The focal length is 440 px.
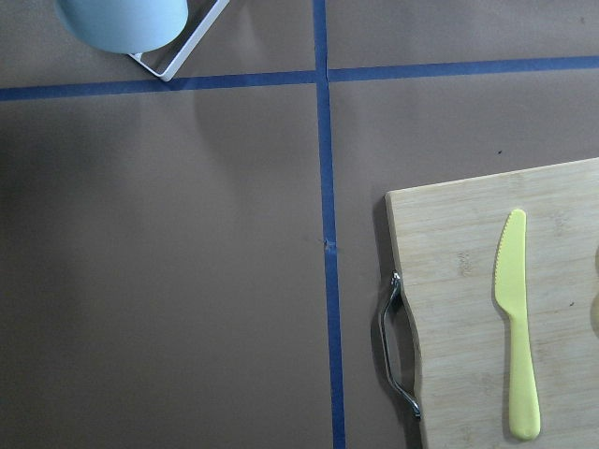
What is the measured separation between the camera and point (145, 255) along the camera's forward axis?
1.120 ft

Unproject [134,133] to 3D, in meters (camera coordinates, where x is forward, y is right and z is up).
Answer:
(0.341, -0.130, 0.073)

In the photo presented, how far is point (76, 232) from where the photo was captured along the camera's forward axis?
1.117ft

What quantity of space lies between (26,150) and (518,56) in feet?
1.28

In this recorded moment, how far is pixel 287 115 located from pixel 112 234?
0.543 ft

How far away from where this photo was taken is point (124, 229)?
13.42 inches

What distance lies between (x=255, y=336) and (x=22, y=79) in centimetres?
27.2

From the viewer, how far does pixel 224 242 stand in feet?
1.12

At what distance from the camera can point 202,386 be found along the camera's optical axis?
34.3 centimetres

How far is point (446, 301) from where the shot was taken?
32.7 cm

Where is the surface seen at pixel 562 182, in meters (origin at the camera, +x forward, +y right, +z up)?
(0.326, 0.197, 0.033)

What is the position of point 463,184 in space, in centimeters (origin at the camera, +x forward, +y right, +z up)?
(32.7, 12.3, 3.2)

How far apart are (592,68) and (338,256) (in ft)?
0.81

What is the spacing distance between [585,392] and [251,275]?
0.882 ft

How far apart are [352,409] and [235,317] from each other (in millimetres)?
117

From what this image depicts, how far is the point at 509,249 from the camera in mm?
326

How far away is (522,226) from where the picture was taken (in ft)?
1.07

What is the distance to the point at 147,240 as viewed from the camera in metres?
0.34
